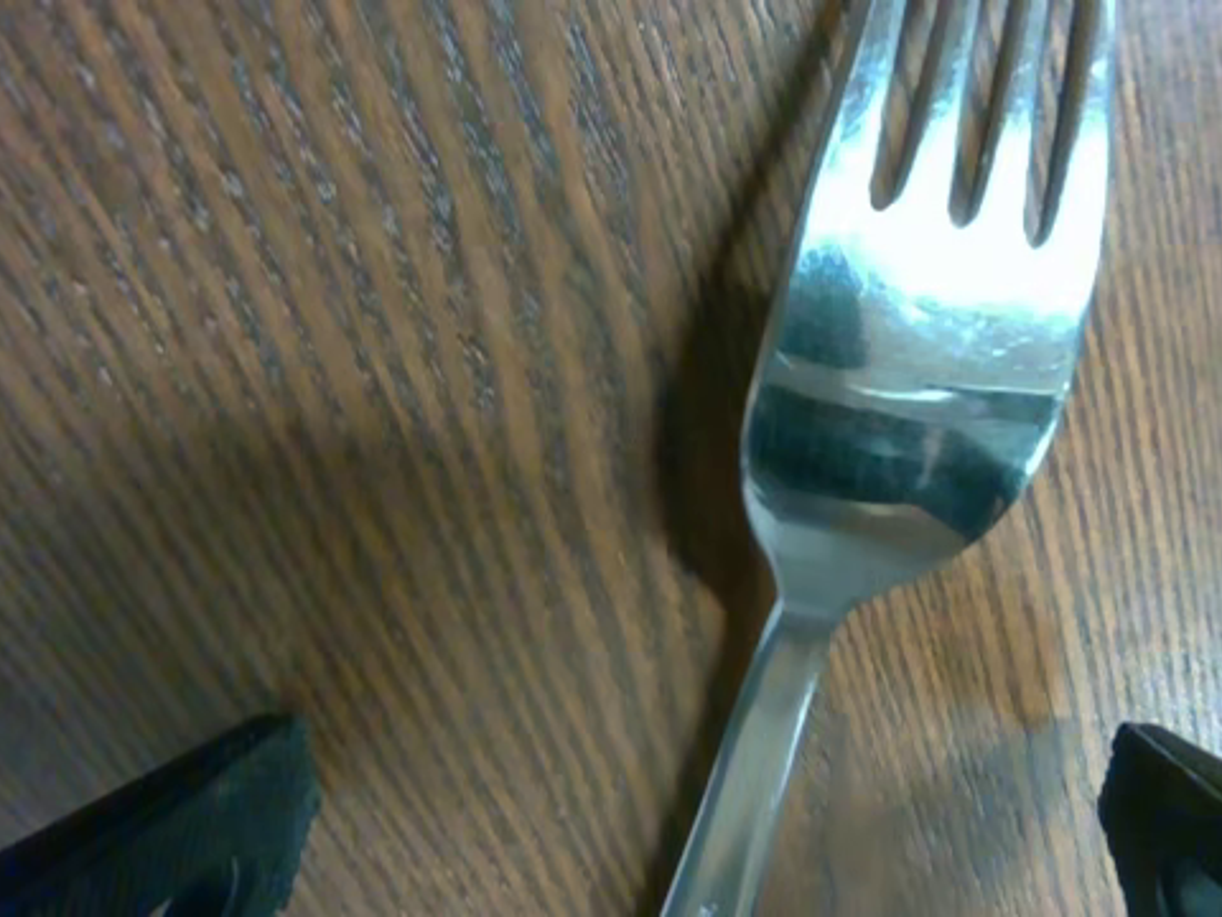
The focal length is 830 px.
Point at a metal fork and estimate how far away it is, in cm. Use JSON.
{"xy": [930, 304], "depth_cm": 6.7}
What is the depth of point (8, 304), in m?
0.08
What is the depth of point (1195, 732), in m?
0.10
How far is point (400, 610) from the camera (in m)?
0.09
